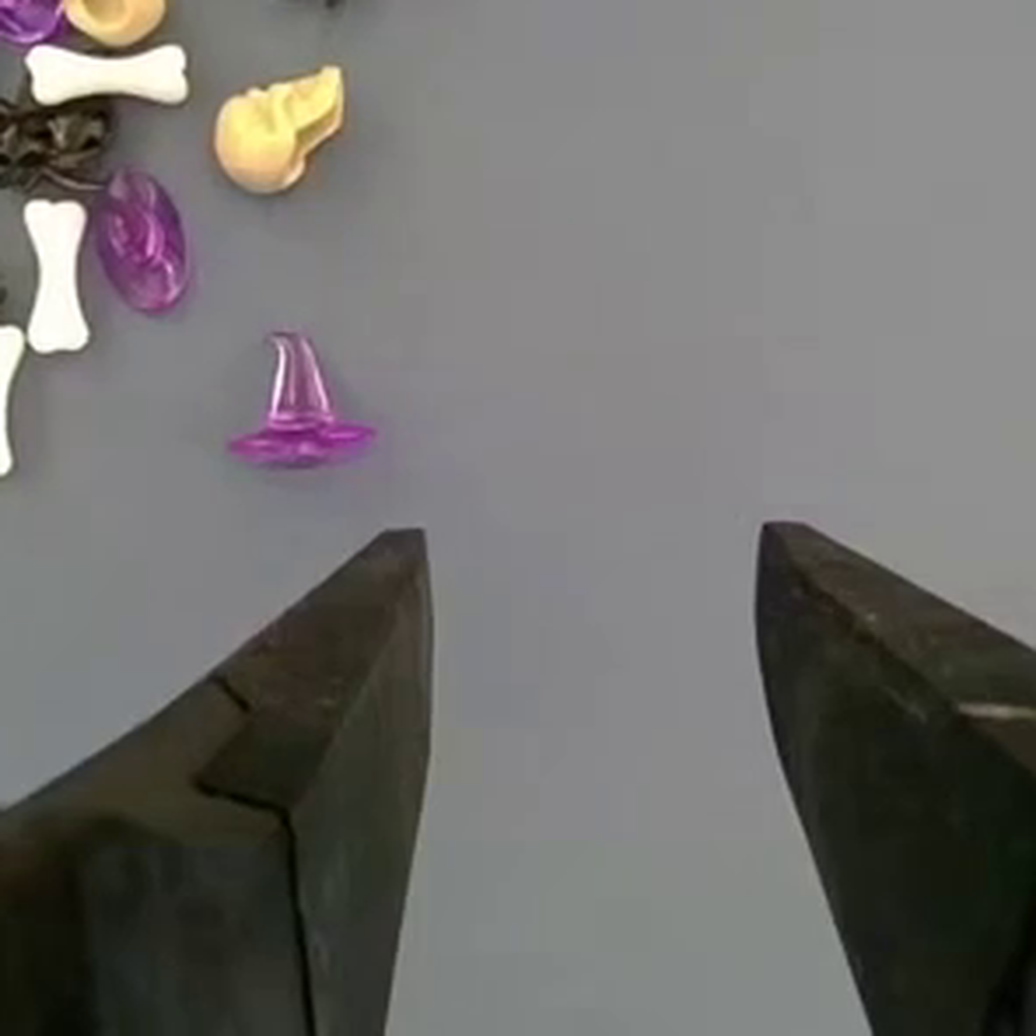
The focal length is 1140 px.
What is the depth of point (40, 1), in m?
0.186
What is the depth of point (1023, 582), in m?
0.205
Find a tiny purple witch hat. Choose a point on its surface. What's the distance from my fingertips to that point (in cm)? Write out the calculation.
Where the fingertips would meet: at (591, 605), depth ≈ 10.9 cm
Tiny purple witch hat: at (299, 439), depth ≈ 18.7 cm
Forward = object depth - fingertip depth = 18.7 - 10.9 = 7.8 cm
Right of the fingertips ≈ -4.0 cm
Down from the fingertips ≈ -1.4 cm
Straight-line distance = sqrt(forward^2 + right^2 + down^2) = sqrt(7.8^2 + (-4.0)^2 + (-1.4)^2) = 8.9 cm
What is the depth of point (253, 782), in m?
0.062
